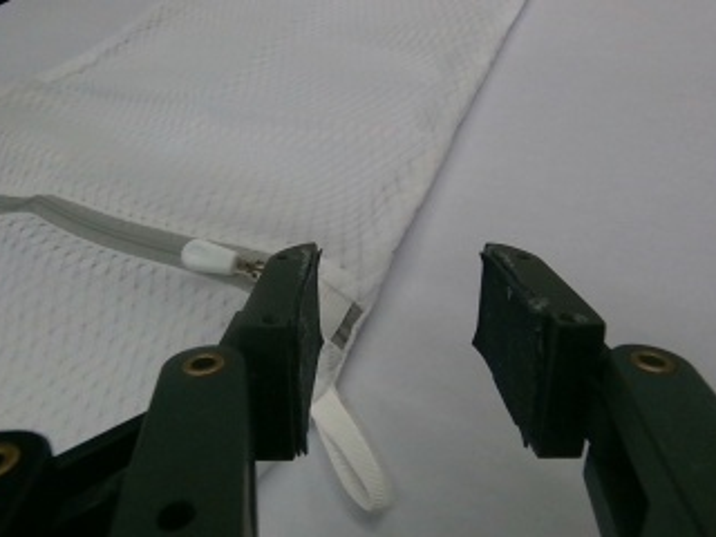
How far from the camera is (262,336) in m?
0.076

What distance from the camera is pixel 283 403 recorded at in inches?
3.02

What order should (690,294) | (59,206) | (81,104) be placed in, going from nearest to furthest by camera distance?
(690,294) → (59,206) → (81,104)

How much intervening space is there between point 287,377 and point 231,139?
206 mm

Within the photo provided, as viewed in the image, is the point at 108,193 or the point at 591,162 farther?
the point at 108,193

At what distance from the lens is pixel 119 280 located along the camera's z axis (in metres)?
0.195

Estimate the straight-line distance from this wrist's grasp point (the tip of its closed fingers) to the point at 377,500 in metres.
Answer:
0.055

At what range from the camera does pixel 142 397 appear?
161mm

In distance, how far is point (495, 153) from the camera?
209mm

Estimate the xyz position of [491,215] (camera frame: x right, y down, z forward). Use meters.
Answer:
(0.051, -0.020, 0.186)

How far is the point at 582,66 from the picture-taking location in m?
0.240

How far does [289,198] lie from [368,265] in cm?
5.7

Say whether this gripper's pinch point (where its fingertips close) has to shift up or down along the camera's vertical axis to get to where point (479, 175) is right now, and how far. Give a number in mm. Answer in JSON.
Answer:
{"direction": "up", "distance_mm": 47}

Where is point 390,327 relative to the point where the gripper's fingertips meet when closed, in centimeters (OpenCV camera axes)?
(-0.1, 1.1, 4.9)

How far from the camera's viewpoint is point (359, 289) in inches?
6.77

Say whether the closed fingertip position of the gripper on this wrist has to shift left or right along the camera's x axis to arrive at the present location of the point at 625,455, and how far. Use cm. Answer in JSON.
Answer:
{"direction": "right", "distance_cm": 2.5}

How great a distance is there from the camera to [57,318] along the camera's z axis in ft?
0.626

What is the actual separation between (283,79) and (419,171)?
0.127 m

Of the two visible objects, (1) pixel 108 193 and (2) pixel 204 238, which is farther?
(1) pixel 108 193

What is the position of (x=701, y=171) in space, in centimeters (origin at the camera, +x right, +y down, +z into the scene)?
(13.1, -3.7, 18.0)

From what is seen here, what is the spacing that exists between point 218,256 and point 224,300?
1.7cm

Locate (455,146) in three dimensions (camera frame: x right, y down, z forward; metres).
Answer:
(0.044, -0.055, 0.217)

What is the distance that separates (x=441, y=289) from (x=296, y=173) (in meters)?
0.096

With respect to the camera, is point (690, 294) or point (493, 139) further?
point (493, 139)

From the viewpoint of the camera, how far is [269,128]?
25.5 centimetres

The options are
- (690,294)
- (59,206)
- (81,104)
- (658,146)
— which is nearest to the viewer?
(690,294)

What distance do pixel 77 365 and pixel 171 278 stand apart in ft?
0.145
